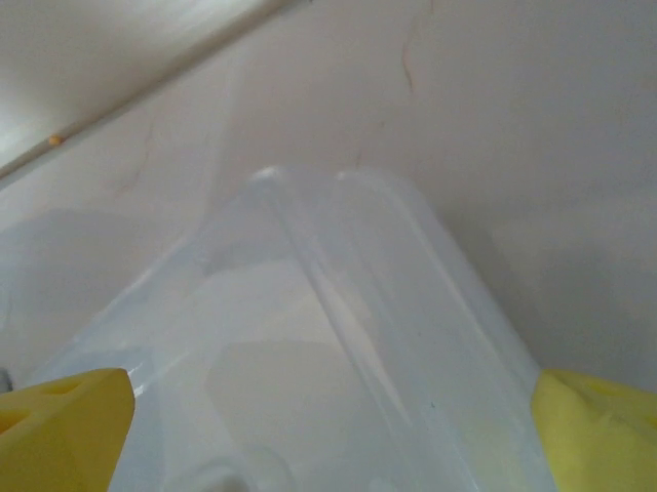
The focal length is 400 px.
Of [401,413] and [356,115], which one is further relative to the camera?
[356,115]

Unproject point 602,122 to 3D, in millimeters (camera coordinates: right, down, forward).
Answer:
(115, -51, 166)

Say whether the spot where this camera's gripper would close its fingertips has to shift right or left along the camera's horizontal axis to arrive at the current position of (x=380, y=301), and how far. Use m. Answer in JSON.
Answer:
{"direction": "right", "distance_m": 0.027}

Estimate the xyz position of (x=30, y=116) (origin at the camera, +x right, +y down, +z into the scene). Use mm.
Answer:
(-265, -116, 357)

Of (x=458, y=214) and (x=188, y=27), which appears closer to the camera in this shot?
(x=458, y=214)

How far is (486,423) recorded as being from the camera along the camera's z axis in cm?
18.1

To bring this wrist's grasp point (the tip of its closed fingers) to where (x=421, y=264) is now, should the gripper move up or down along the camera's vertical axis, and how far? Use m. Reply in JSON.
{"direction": "up", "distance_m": 0.024}

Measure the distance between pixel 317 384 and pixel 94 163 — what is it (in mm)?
285

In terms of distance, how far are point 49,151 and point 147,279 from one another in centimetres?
20.6

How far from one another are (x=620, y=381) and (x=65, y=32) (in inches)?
14.56

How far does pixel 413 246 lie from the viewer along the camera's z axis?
0.20 meters

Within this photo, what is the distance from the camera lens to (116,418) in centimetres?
8.9

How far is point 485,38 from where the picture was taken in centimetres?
19.2

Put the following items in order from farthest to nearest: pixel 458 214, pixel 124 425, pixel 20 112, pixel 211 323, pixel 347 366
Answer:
pixel 20 112
pixel 211 323
pixel 347 366
pixel 458 214
pixel 124 425

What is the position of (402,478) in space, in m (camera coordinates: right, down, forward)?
(0.038, 0.116, 0.199)

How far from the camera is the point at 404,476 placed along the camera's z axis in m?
0.20

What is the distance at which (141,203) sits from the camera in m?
0.32

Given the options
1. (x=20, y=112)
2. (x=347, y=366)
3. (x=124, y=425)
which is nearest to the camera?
(x=124, y=425)

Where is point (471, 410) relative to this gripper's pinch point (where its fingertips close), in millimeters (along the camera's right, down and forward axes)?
(66, 42, 91)

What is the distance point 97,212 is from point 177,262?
0.383ft

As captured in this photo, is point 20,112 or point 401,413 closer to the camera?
point 401,413

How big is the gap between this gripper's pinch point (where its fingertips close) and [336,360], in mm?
131

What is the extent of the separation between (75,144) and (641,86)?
424 millimetres

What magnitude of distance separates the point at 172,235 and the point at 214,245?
44 mm

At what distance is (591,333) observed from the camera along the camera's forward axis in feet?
0.54

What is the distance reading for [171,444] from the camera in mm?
283

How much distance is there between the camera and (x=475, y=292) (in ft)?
0.61
